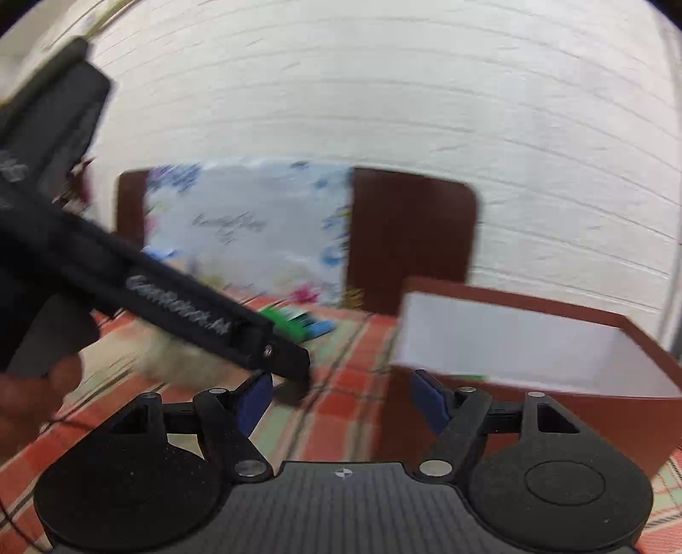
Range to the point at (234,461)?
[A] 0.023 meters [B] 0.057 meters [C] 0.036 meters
[B]
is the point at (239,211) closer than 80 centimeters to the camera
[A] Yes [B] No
[A]
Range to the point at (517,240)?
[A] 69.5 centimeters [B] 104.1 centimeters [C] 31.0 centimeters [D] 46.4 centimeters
[D]
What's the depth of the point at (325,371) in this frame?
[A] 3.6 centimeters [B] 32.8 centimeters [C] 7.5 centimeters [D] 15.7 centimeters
[B]
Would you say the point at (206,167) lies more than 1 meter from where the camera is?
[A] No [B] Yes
[A]
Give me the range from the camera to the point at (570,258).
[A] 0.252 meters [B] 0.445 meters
[B]
